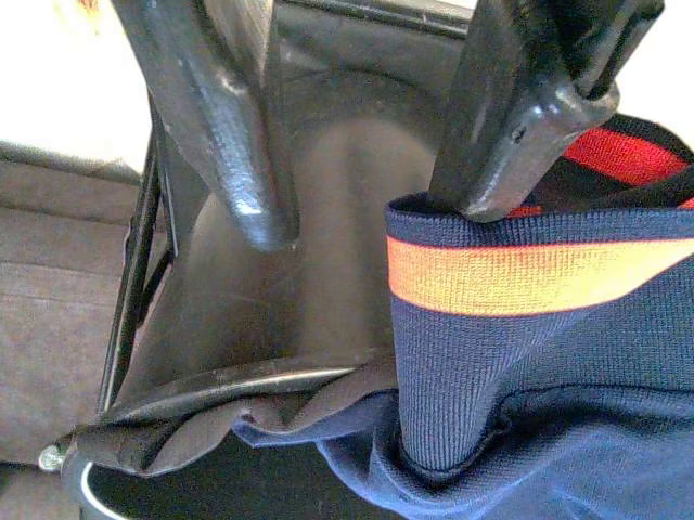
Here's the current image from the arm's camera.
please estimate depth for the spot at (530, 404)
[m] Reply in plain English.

The spot at (530, 404) lies at roughly 0.103 m from the camera.

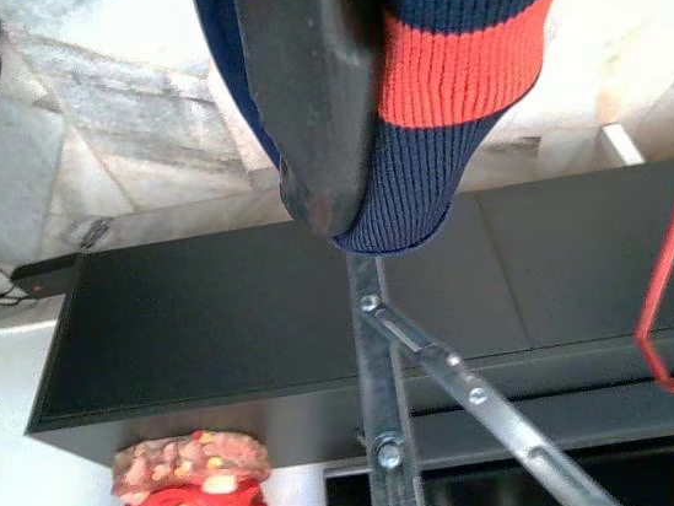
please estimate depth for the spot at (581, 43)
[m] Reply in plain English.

The spot at (581, 43) lies at roughly 0.883 m from the camera.

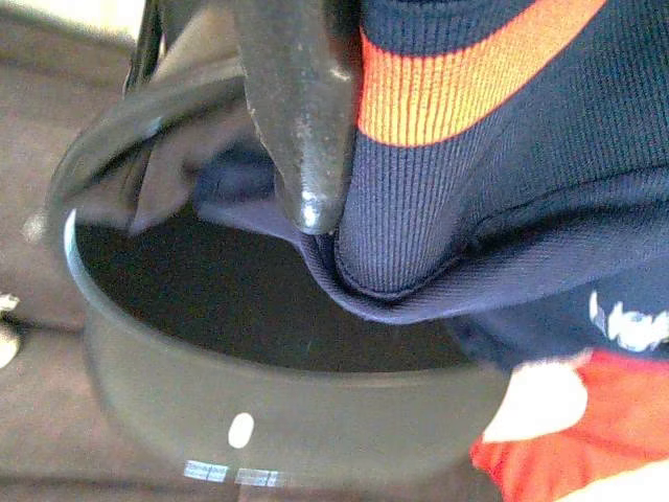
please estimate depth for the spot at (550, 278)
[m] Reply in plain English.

The spot at (550, 278) lies at roughly 0.083 m from the camera.

